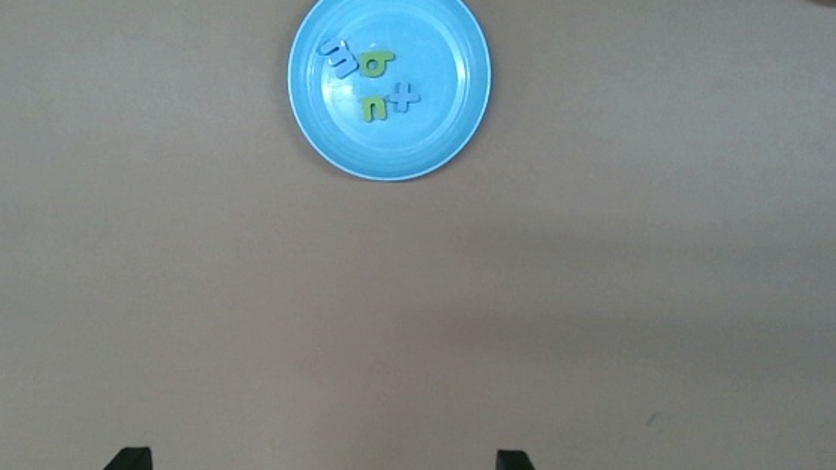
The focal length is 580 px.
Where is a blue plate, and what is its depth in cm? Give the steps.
Pixel: (434, 38)
Edges: (287, 75), (491, 75)
Apparent span = 491 - 287 = 204 px
Physical span ≈ 20.1 cm
Depth = focal length * physical span / apparent span = 580 * 20.1 / 204 = 57.1 cm
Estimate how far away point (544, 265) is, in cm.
62.8
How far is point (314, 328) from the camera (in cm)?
64.7
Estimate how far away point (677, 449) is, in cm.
66.5
